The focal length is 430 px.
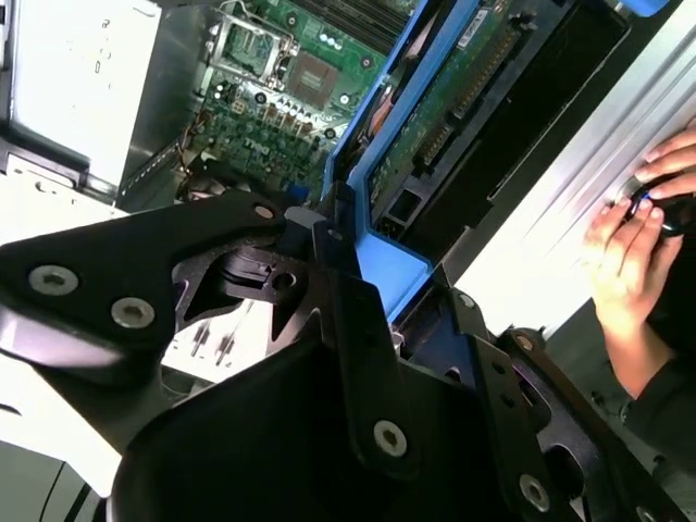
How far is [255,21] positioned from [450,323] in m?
0.36

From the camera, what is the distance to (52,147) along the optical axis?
0.30m

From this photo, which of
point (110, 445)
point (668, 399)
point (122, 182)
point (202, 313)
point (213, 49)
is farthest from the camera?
point (668, 399)

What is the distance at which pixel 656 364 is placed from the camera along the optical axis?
502 mm

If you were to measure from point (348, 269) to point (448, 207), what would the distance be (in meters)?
0.04

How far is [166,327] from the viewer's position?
6.8 centimetres

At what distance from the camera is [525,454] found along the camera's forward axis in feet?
0.25

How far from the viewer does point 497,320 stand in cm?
57.7

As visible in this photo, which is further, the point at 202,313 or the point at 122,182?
the point at 122,182

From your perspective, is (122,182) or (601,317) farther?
(601,317)

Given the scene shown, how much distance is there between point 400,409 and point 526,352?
6.0cm

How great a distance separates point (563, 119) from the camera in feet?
0.87

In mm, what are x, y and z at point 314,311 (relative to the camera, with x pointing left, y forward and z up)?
(7, 95, -12)

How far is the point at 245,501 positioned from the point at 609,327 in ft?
1.86

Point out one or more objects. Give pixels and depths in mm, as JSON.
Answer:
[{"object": "disk", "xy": [458, 108], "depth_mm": 122}]

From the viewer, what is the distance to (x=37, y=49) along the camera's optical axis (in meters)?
0.27

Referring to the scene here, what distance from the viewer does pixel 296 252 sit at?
0.365ft

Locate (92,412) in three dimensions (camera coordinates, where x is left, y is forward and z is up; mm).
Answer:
(38, 63, -23)
